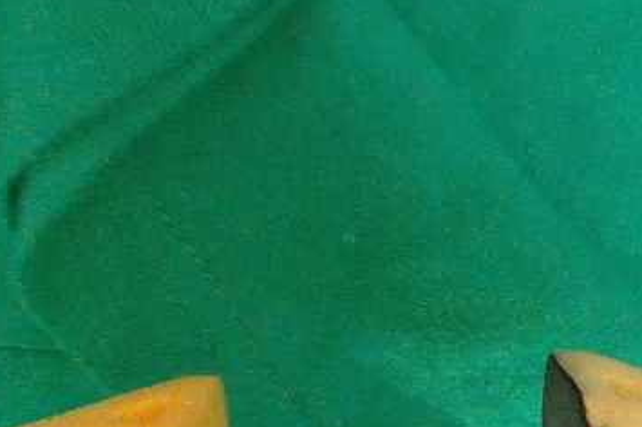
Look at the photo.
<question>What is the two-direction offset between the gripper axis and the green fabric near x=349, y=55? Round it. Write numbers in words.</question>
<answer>one centimetre to the left, then four centimetres up</answer>
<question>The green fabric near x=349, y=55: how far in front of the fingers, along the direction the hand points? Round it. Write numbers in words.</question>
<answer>three centimetres</answer>
